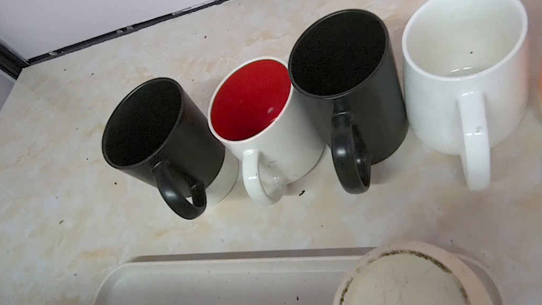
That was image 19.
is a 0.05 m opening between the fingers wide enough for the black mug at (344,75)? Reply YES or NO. NO
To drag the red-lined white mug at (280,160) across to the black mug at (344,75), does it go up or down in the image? up
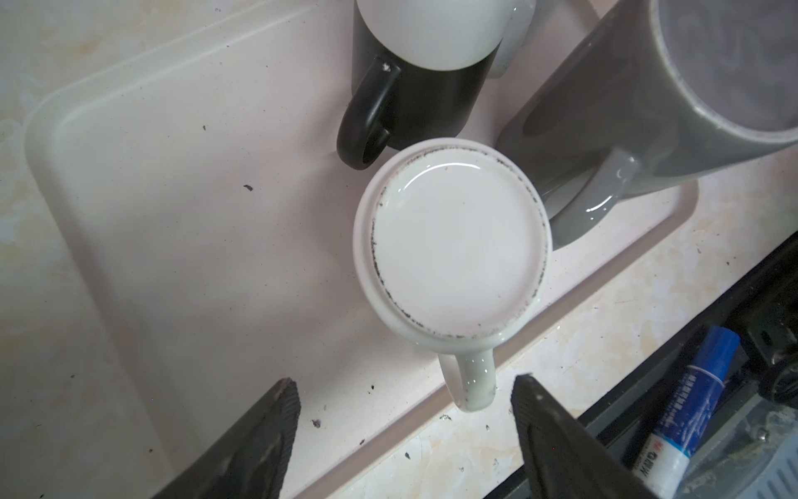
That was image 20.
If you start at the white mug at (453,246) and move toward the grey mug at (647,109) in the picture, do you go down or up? up
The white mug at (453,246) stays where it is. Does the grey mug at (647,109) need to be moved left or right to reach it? left
